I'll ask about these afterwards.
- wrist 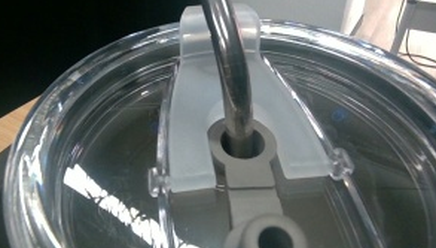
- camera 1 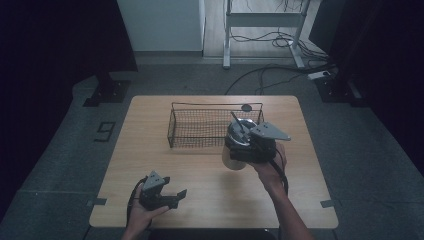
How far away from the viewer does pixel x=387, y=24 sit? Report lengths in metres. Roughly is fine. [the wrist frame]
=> roughly 2.4 meters
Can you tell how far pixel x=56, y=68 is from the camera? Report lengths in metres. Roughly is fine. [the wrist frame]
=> roughly 1.4 meters
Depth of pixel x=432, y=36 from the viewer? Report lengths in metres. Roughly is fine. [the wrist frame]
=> roughly 2.2 meters
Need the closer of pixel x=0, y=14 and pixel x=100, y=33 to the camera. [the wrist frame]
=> pixel x=0, y=14
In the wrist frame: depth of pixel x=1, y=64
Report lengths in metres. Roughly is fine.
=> roughly 1.2 meters
